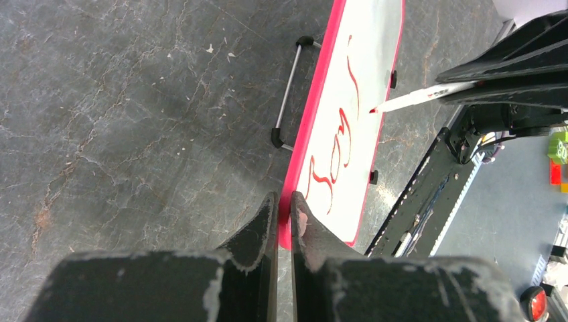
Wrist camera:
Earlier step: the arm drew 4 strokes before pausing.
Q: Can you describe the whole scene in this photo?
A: A gripper in the foreground is at the edge of a white board with a pink frame, which has red curvy lines drawn on it. On the right, another dark gripper holds a white pen-like tool with a red tip against the board. The surface below is dark grey with scuffs and marks, and some colourful items are at the far right edge.
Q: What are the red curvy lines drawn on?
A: The white board
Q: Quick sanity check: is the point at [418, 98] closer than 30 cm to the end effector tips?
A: yep
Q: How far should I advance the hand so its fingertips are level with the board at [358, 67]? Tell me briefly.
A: 11.8 cm from the fingertips.
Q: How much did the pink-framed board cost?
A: Can't tell from the photo
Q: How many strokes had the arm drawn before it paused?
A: 4 strokes
